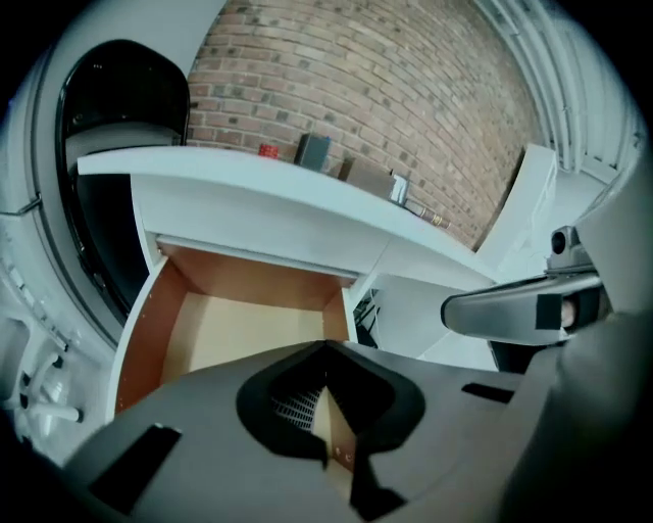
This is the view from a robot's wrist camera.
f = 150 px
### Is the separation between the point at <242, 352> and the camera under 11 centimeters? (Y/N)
N

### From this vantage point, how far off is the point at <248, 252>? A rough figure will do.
It's about 18 centimeters away.

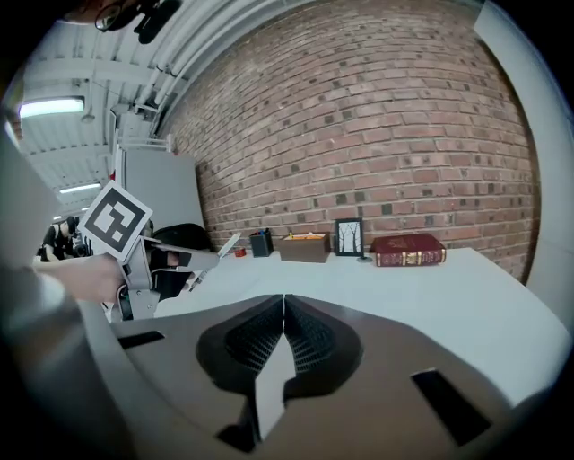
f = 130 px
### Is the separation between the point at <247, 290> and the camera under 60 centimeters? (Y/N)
Y

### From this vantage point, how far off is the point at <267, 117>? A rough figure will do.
It's about 61 centimeters away.

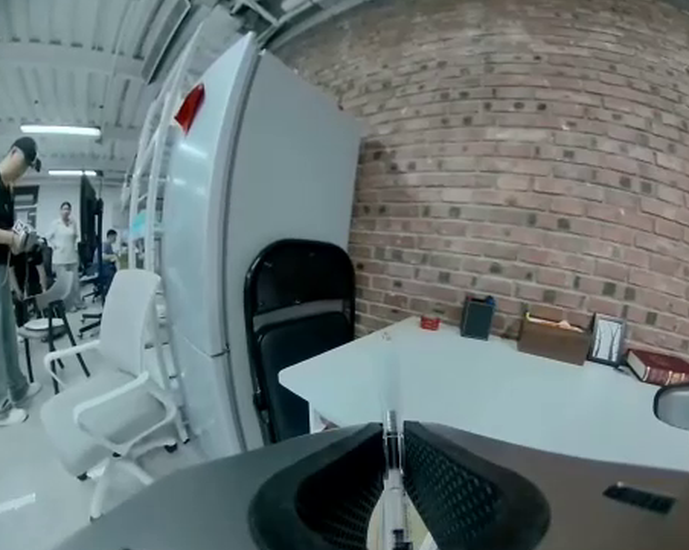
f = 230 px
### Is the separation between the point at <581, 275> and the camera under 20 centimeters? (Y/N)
N

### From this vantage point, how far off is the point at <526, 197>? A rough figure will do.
It's about 60 centimeters away.

